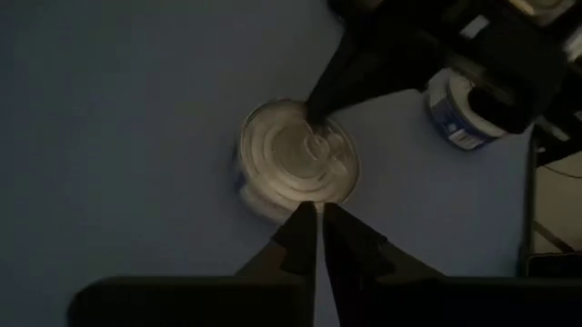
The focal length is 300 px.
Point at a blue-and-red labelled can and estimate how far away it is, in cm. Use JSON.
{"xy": [296, 163], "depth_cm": 19.1}
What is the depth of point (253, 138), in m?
0.19
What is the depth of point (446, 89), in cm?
30.4
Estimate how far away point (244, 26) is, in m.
0.28
